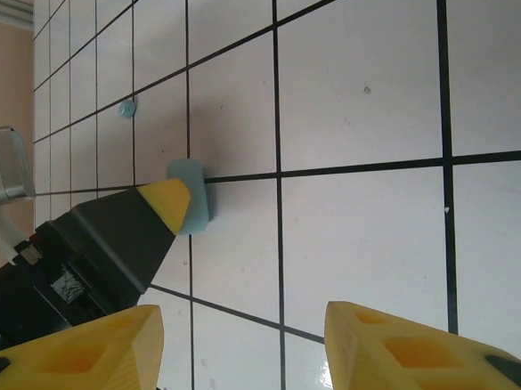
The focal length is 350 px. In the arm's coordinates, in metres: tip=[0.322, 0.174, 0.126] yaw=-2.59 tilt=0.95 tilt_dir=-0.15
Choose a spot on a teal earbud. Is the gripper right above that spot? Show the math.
Teal earbud: pixel (127, 110)
Going straight down, the gripper lands at: (413, 272)
Gap right in the picture: about -0.273 m
Gap up in the picture: about 0.146 m
Picture right, in the arm's axes = (cos(yaw), sin(yaw)) = (cos(-2.59), sin(-2.59)) = (-0.852, -0.524)
Picture up, in the arm's axes = (-sin(yaw), cos(yaw)) = (0.524, -0.852)
Move = gap right * picture right + gap up * picture up = -0.273 * (-0.852, -0.524) + 0.146 * (0.524, -0.852) = (0.309, 0.019) m
Target = tip + move = (0.322, 0.174) + (0.309, 0.019) = (0.631, 0.193) m
Distance to move = sqrt(0.309^2 + 0.019^2) = 0.310 m
Lined up (within 0.02 m)? 0.310 >= 0.02, so no
